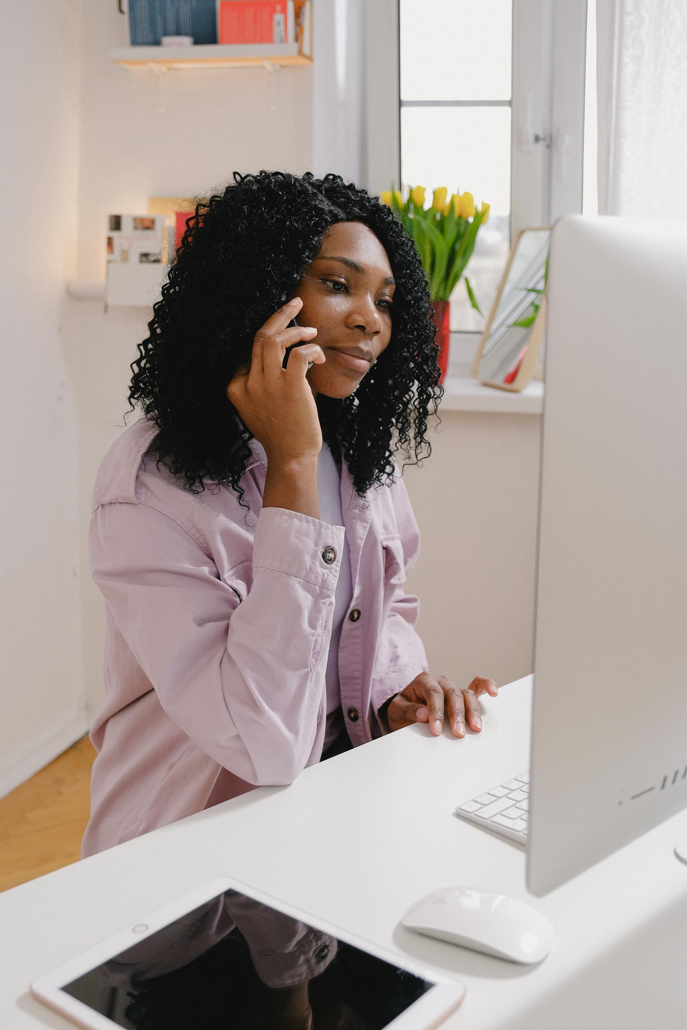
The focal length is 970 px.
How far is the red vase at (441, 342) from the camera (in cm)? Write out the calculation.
Endpoints: (435, 301), (443, 382)
True size ~ 20.0 cm
Apparent size = sqrt((443 - 435)**2 + (382 - 301)**2) = 81 px
Depth = focal length * true size / apparent size = 970 * 20.0 / 81 = 239.5 cm
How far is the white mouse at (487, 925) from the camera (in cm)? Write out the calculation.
Endpoints: (410, 906), (550, 948)
True size ~ 10.3 cm
Apparent size = sqrt((550 - 410)**2 + (948 - 906)**2) = 146 px
Depth = focal length * true size / apparent size = 970 * 10.3 / 146 = 68.4 cm
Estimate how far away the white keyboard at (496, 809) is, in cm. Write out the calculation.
Endpoints: (455, 810), (528, 810)
True size ~ 6.7 cm
Apparent size = 528 - 455 = 73 px
Depth = focal length * true size / apparent size = 970 * 6.7 / 73 = 89.0 cm
